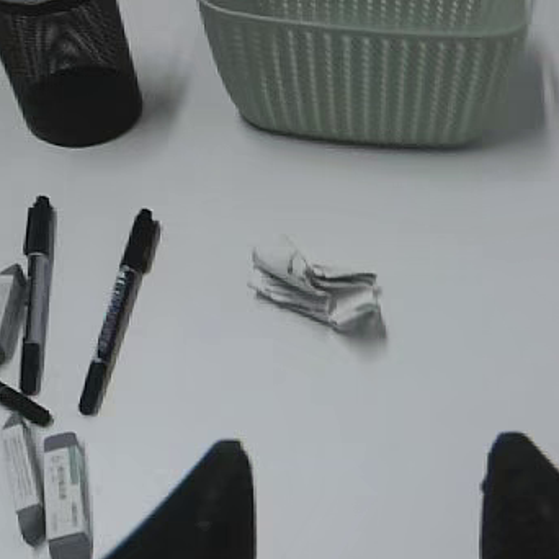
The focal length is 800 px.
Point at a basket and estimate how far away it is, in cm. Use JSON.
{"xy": [368, 58], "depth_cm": 44.9}
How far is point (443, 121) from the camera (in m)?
0.484
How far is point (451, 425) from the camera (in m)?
0.385
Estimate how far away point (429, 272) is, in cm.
44.4
